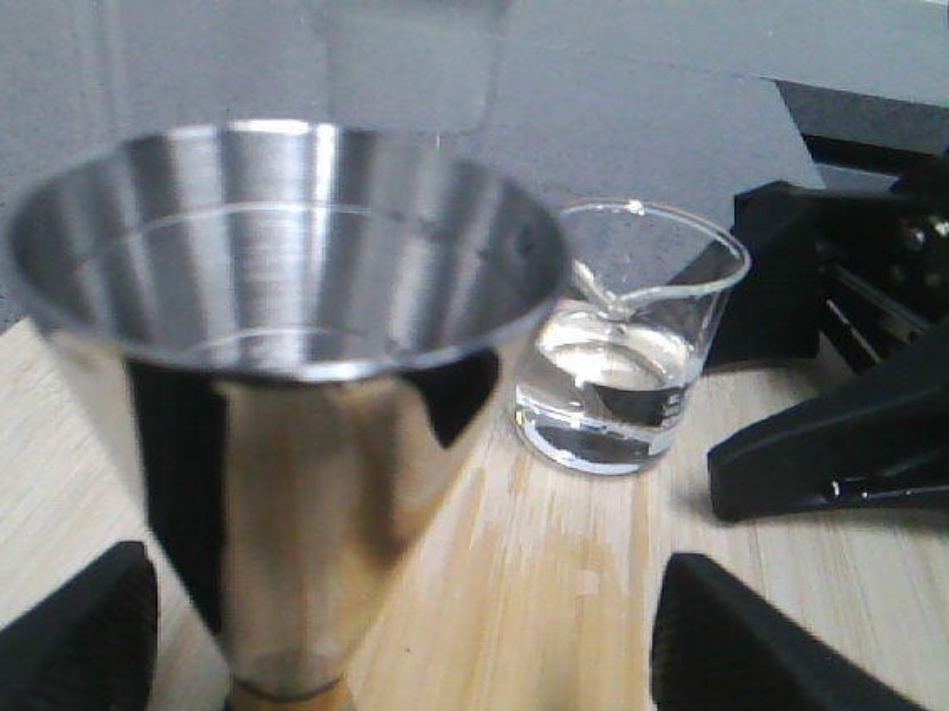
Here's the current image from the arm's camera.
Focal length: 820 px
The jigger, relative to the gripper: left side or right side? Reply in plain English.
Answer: From what I can see, left.
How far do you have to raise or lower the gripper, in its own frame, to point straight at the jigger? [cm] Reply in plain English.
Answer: Just 4.6 centimetres up.
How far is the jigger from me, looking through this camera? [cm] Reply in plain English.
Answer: Maybe 9.2 centimetres.
